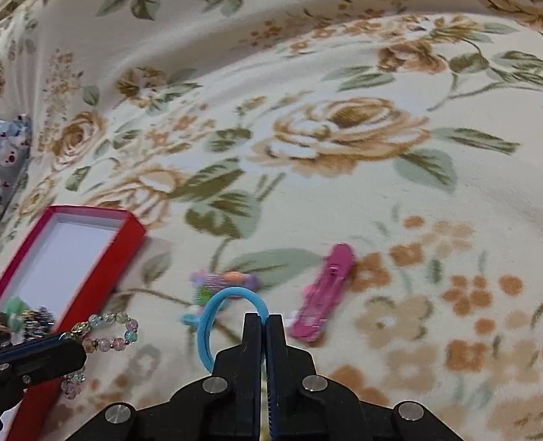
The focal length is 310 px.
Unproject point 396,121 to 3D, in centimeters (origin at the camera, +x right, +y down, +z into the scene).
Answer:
(10.7, -8.6, 24.4)

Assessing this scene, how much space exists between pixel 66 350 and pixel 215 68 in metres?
0.473

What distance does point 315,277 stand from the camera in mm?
184

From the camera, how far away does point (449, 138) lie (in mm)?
210

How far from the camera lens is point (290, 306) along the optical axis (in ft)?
0.581

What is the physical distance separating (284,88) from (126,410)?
0.366 meters

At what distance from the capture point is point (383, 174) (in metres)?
0.212

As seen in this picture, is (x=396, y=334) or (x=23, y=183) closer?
(x=396, y=334)

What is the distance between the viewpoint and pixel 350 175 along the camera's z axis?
22.4 centimetres

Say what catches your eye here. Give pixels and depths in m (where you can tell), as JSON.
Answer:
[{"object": "bracelet", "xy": [105, 335]}, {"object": "pink hair clip", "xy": [326, 292], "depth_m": 0.171}, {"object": "blue hair tie", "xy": [224, 312]}]

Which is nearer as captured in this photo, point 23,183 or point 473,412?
point 473,412

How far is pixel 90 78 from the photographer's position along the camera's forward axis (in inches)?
19.44

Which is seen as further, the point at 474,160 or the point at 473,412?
the point at 474,160

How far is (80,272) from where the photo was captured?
27.2 centimetres

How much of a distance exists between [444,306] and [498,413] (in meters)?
0.064

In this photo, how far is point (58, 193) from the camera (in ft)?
1.566

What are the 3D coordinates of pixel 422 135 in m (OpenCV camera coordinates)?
(0.120, -0.069, 0.221)

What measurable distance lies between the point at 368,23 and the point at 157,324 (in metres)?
0.454
